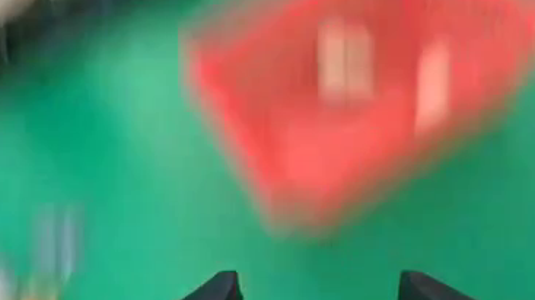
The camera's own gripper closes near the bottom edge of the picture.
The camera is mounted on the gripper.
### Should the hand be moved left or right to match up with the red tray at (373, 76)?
right

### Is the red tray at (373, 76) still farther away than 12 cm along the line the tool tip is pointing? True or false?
true

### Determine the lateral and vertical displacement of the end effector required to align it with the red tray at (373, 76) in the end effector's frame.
4.4 cm right, 3.6 cm up

